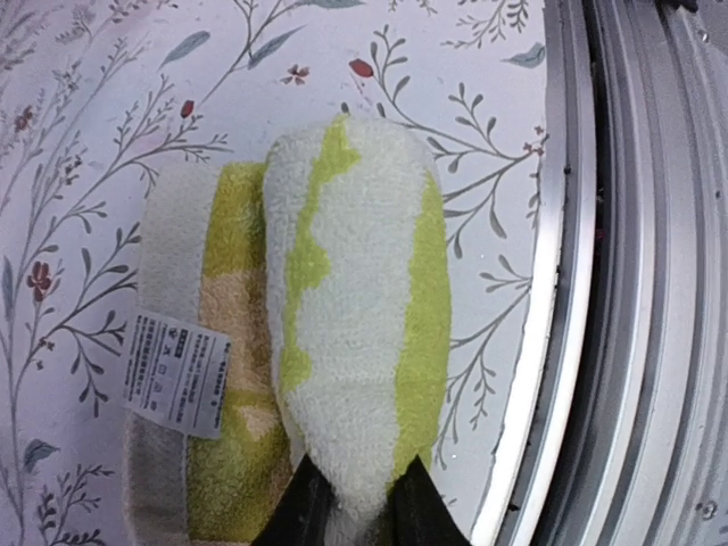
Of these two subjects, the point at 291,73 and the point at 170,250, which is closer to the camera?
the point at 170,250

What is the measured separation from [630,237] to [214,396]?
0.165 meters

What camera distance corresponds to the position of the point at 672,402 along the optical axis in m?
0.119

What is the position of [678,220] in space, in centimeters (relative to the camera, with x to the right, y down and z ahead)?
(14.2, -2.1, 13.3)

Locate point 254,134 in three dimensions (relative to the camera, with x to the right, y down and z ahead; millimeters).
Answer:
(-39, -48, 132)

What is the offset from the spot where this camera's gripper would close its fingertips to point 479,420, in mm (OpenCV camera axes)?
(39, -2, 23)

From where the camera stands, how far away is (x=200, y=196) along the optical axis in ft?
0.350

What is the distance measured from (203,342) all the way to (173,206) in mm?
42

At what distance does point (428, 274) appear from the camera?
0.088 m

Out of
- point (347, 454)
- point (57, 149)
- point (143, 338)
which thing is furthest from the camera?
point (57, 149)

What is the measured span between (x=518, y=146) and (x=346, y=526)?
13.6 centimetres

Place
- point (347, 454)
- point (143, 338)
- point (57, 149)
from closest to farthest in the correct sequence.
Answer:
point (347, 454) < point (143, 338) < point (57, 149)

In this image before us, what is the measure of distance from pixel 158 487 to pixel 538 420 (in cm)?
14.0

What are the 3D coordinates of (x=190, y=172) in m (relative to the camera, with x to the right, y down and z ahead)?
(-0.052, -0.029, 0.109)

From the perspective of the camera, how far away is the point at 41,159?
0.421ft

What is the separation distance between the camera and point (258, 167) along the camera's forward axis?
0.107 metres

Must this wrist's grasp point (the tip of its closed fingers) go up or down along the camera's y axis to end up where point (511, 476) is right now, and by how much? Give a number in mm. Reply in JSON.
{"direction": "down", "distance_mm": 30}

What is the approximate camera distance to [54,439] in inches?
4.28

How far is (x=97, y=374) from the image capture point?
0.115 metres

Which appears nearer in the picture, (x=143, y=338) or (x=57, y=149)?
(x=143, y=338)

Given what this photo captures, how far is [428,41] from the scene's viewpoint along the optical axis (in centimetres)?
14.2

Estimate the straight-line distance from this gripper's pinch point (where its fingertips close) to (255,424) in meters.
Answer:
0.031

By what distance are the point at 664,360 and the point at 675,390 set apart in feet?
0.051

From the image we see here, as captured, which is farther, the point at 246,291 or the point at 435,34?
the point at 435,34

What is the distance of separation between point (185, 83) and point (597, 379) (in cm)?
21.0

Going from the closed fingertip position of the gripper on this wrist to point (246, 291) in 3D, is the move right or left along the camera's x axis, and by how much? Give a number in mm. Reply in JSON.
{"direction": "left", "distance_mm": 31}

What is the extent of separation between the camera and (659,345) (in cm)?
12.3
